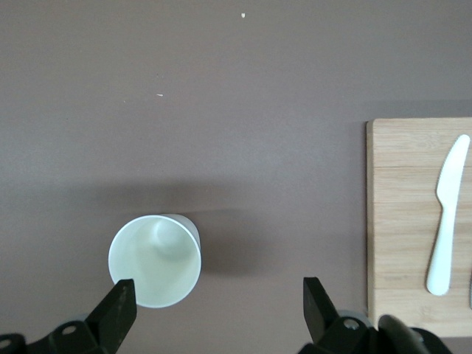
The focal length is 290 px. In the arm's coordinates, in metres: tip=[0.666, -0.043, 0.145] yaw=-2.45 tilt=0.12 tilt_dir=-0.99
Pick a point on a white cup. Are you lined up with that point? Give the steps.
White cup: pixel (155, 250)
Where the gripper would land: (224, 233)
Error right in the image ≈ -0.073 m
Error up in the image ≈ -0.015 m
Image right, in the arm's axes = (cos(yaw), sin(yaw)) = (cos(-2.45), sin(-2.45)) = (-0.770, -0.638)
Image up, in the arm's axes = (-sin(yaw), cos(yaw)) = (0.638, -0.770)
Move = error right * image right + error up * image up = -0.073 * (-0.770, -0.638) + (-0.015) * (0.638, -0.770) = (0.047, 0.058) m
New position = tip + move = (0.666, -0.043) + (0.047, 0.058) = (0.713, 0.015) m
Distance to move = sqrt(0.047^2 + 0.058^2) = 0.075 m
Lined up (within 0.02 m)? 0.075 >= 0.02, so no
